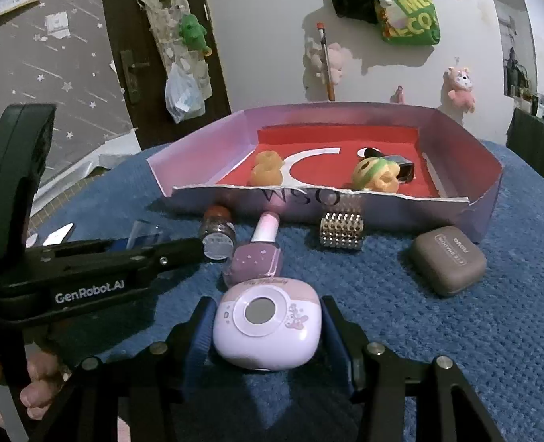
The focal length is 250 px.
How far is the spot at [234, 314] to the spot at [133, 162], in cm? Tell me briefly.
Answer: approx 59.2 cm
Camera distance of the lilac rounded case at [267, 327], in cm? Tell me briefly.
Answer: That's 9.4 cm.
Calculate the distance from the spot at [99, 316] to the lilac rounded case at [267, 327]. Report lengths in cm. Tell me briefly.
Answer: My estimate is 15.4 cm.
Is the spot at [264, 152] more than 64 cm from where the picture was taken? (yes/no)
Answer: No
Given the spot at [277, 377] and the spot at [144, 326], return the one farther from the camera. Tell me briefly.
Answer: The more distant is the spot at [144, 326].
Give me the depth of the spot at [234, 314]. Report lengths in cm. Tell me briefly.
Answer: Roughly 10.0 cm from the viewpoint.
